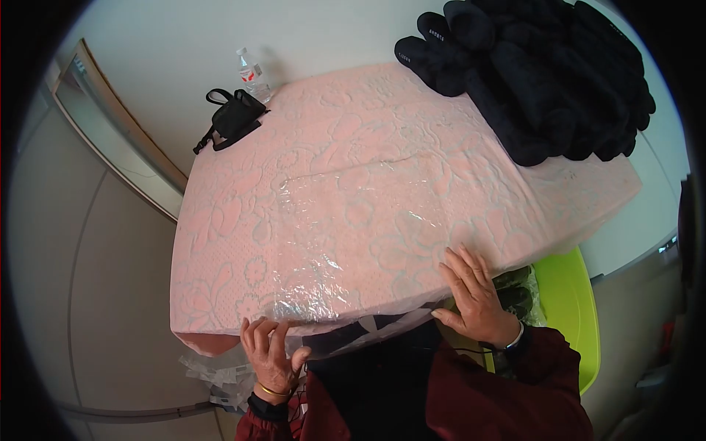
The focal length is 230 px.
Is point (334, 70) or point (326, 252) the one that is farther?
point (334, 70)

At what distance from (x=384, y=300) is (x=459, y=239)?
166mm

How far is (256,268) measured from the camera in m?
0.389

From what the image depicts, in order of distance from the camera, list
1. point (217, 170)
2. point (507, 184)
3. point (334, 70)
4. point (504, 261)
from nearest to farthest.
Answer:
point (504, 261) < point (507, 184) < point (217, 170) < point (334, 70)

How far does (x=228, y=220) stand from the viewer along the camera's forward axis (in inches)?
17.56

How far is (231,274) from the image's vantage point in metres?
0.392

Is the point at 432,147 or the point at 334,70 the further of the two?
the point at 334,70

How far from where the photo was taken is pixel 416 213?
0.390 m

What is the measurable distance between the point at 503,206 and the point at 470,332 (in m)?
0.251

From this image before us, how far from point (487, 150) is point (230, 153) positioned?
2.196 ft

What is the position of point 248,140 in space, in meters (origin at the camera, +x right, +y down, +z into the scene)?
(-0.293, -0.255, 0.556)

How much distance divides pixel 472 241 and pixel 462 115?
36.3 cm

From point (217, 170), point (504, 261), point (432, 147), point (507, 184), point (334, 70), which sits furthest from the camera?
point (334, 70)

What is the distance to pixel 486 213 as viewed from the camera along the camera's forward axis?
36.9 centimetres

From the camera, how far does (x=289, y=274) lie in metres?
0.372

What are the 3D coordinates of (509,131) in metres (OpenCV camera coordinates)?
(0.344, -0.217, 0.366)

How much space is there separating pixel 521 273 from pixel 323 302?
0.866 meters

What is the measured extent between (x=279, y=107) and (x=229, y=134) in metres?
0.179

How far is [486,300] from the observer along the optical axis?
0.886 ft

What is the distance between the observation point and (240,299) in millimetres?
365

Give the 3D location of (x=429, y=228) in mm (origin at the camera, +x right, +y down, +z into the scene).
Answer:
(134, -4, 376)

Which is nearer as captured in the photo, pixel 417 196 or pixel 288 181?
pixel 417 196

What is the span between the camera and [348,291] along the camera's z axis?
0.348 m
